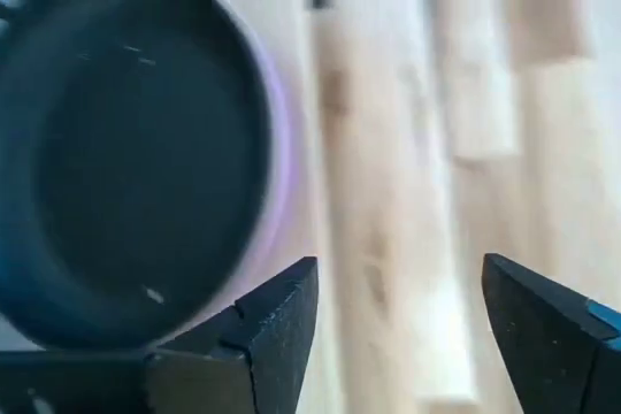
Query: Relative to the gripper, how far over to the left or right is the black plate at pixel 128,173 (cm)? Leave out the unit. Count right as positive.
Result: -14.6
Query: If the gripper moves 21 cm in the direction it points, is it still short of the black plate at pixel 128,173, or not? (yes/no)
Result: no
